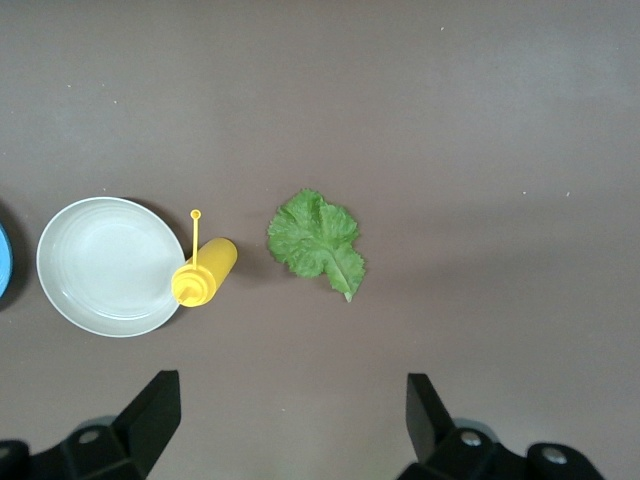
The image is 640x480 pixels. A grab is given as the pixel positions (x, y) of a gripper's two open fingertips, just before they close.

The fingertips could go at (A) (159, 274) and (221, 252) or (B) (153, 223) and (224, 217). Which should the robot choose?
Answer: A

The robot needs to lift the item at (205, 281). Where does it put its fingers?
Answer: [[157, 281], [235, 264]]

